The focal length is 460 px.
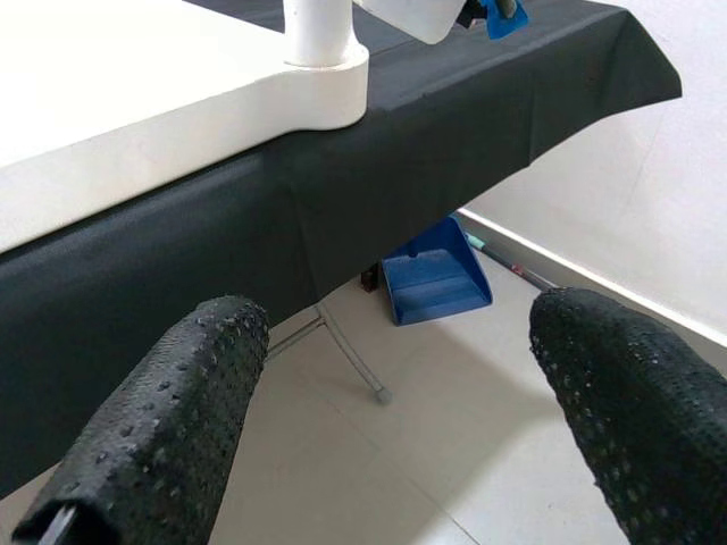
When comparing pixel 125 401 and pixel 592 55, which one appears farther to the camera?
pixel 592 55

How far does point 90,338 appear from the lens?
0.756ft

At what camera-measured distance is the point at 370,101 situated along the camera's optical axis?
1.004ft

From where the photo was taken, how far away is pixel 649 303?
3.456ft

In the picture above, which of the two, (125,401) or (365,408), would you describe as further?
(365,408)

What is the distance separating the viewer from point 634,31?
48.4 cm

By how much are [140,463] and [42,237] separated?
20.6 cm

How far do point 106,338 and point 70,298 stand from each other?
29 mm

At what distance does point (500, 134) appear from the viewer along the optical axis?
38.8 centimetres

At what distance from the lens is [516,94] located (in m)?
0.39

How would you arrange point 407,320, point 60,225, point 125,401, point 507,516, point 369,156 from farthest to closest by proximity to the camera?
point 407,320 > point 507,516 > point 369,156 > point 60,225 > point 125,401

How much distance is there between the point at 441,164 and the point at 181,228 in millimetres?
197

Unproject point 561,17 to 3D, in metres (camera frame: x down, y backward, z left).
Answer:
(-0.249, -0.451, -0.195)

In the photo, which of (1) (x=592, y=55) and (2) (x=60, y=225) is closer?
(2) (x=60, y=225)

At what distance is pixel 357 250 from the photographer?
0.33 metres

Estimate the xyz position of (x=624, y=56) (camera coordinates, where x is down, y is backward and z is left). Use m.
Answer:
(-0.230, -0.491, -0.279)

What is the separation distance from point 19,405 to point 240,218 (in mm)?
140

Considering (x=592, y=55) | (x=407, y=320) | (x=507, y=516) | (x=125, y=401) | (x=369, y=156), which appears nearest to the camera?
(x=125, y=401)

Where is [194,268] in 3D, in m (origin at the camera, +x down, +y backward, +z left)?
(-0.001, -0.250, 0.092)

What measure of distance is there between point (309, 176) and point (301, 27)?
8.0 cm

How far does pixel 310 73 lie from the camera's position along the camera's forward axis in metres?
0.26

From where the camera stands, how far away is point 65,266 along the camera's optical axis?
0.707 feet
